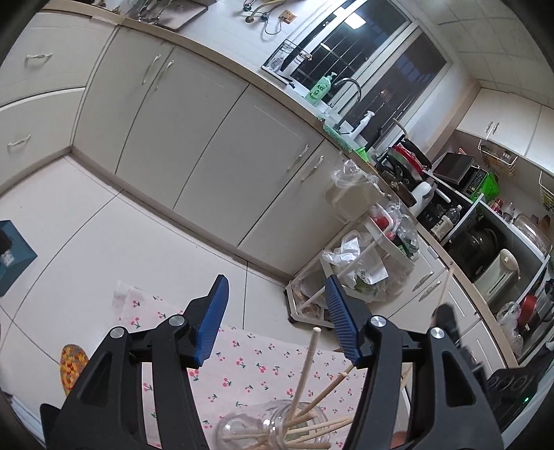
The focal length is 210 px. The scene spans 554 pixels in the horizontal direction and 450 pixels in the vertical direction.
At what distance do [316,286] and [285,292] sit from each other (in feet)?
0.721

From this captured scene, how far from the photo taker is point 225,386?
223 millimetres

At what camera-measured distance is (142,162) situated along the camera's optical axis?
0.809 metres

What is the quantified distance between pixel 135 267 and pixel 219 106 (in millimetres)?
705

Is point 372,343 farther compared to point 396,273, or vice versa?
point 396,273

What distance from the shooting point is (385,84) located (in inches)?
47.66

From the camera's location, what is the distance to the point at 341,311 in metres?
0.090

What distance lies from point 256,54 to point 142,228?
1.183 meters

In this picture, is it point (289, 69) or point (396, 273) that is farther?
point (289, 69)

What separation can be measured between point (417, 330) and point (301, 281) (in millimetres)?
661

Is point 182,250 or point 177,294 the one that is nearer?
point 177,294

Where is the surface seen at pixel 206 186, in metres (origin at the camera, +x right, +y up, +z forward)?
(-0.304, 0.174, 0.899)

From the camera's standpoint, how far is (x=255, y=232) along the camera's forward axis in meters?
1.037

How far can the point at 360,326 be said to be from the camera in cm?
7.5

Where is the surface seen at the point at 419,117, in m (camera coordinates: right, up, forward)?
(1.136, 0.857, 1.252)

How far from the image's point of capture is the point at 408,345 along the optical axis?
6.1cm

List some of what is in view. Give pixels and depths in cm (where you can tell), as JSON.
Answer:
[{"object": "cherry-print cloth", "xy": [249, 363], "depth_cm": 27.5}, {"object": "clear glass jar", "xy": [274, 428]}, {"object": "cabinets", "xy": [215, 149], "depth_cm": 81.2}, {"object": "white rolling cart", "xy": [346, 268], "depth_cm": 84.7}, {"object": "woven coaster", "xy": [71, 363]}]

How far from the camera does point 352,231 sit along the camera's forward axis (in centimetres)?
91.8
